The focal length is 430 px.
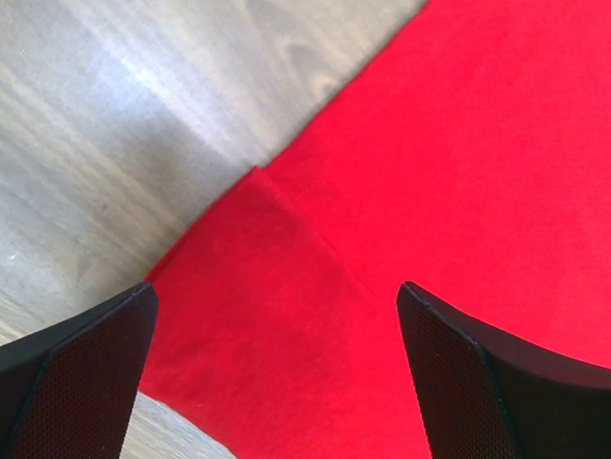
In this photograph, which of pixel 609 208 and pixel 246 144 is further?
pixel 609 208

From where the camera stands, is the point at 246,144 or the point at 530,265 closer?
the point at 246,144

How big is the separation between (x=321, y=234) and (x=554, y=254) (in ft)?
0.517

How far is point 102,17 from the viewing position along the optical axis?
162 mm

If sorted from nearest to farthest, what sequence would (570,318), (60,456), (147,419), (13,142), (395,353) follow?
(60,456) < (13,142) < (147,419) < (395,353) < (570,318)

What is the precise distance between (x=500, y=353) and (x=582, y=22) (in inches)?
9.42

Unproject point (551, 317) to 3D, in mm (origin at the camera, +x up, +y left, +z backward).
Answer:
(-57, -159, -276)

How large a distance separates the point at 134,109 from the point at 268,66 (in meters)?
0.060

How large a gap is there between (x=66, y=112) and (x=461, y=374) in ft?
0.543

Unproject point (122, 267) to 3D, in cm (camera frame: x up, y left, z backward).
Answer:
(-1.6, 7.9, -18.0)

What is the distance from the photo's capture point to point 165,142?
0.585ft

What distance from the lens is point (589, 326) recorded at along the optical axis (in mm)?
290

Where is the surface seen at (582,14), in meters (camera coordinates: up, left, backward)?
(0.119, -0.153, -0.240)

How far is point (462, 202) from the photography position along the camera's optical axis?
0.774ft

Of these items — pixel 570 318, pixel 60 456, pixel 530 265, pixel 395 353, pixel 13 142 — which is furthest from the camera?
pixel 570 318

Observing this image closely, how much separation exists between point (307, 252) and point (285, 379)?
6.7 centimetres

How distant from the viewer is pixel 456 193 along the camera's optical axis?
234mm

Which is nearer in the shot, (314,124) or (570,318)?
(314,124)

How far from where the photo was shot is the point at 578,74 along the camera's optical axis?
0.812 ft

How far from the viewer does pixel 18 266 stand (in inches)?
6.56

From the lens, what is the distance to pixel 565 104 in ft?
0.815

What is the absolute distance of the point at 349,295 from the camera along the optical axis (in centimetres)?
22.1

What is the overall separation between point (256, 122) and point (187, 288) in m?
0.081
